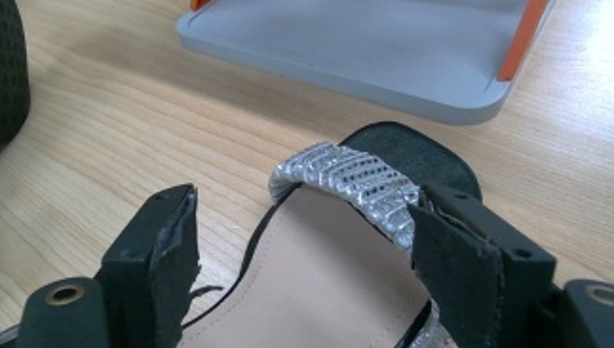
Check whether the distance from the camera to the silver toe strap at pixel 345,181 is below 260 mm. (Y/N)
Answer: Y
Compare the depth of the spot at pixel 29,122 and the spot at pixel 246,202. Which is farther?
Answer: the spot at pixel 29,122
Estimate depth: the spot at pixel 289,40. (in millimetres)
Answer: about 291 mm
What's the 3D distance the silver toe strap at pixel 345,181 to the spot at pixel 191,248? (in millimetres)
Answer: about 77 mm
